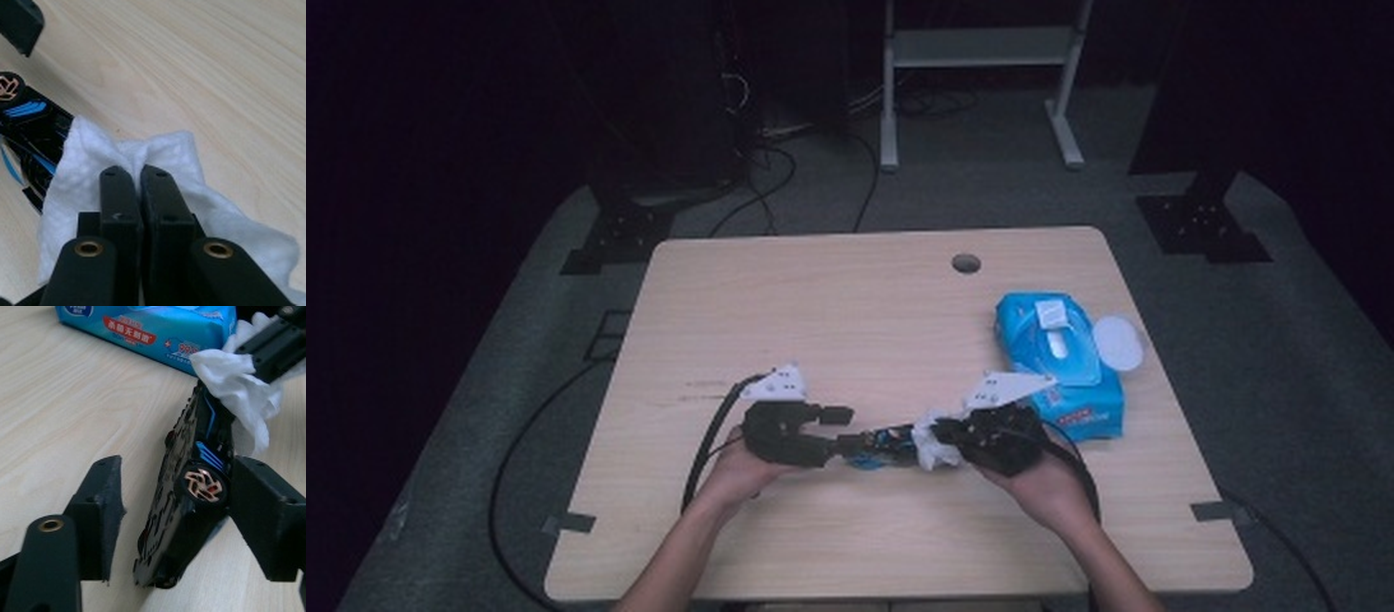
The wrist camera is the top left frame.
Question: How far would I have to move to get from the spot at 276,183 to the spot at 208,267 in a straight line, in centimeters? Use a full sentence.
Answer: The vector from the spot at 276,183 to the spot at 208,267 has a length of 15.5 centimeters.

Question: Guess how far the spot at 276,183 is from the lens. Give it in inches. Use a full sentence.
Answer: The camera is separated from the spot at 276,183 by 8.2 inches.

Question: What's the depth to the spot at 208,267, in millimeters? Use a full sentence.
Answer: The range from the camera to the spot at 208,267 is 64 millimeters.

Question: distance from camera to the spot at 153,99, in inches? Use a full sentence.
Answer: From the lens, the spot at 153,99 is about 9.4 inches away.

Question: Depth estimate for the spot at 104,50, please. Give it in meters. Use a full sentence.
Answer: Along the camera's viewing axis, the spot at 104,50 is 0.265 meters out.

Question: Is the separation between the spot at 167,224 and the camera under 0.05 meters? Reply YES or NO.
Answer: NO

